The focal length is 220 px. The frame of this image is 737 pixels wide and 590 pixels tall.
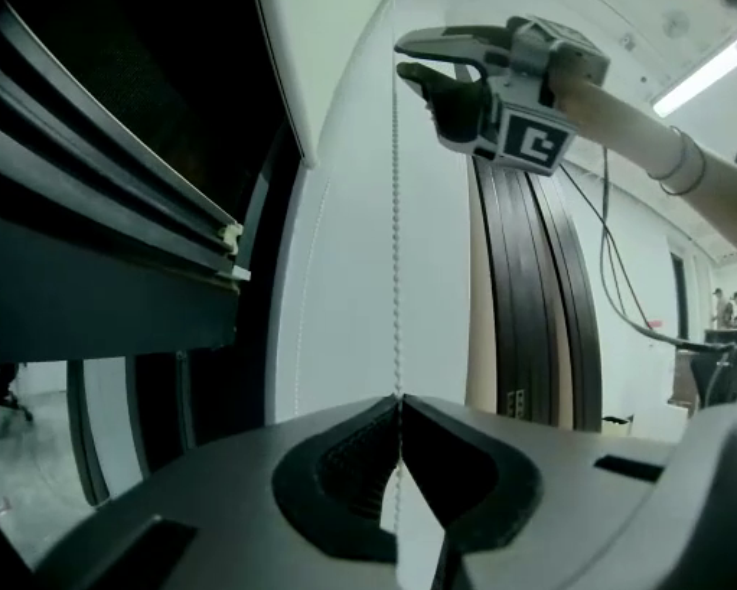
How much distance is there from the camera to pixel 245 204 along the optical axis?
0.212m

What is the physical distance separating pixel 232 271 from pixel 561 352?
690 mm

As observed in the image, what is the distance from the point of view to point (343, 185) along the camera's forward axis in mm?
288

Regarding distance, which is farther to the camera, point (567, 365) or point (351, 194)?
point (567, 365)

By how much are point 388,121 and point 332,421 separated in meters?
0.407

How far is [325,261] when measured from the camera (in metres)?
0.276

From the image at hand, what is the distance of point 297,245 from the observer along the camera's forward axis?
275mm

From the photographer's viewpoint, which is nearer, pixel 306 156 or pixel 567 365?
pixel 306 156

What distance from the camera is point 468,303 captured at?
0.270 metres

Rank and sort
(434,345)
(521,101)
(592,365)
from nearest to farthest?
1. (521,101)
2. (434,345)
3. (592,365)

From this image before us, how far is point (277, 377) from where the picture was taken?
0.256 metres

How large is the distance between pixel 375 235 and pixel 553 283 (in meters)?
0.499

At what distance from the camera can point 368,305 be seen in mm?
273

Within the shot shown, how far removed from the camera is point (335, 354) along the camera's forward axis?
0.267 m

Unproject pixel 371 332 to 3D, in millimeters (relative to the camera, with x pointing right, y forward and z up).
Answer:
(3, 270, -47)

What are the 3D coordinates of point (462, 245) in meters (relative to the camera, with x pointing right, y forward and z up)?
(0.129, 0.278, 0.068)

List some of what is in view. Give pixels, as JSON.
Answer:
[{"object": "bead chain", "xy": [395, 251]}]

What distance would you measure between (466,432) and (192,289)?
8.86 inches
